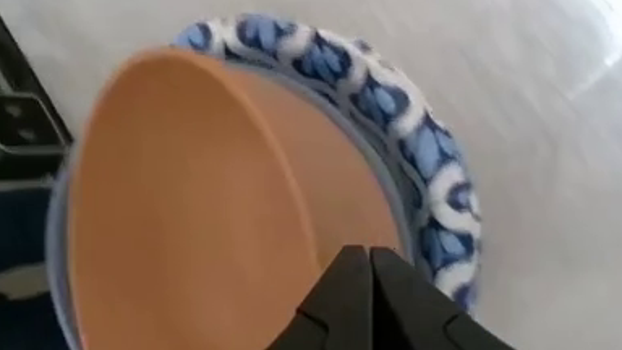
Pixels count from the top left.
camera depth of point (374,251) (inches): 4.0
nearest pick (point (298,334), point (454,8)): point (298,334)
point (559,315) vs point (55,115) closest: point (559,315)
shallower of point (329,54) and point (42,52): point (329,54)
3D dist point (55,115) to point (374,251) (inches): 11.3
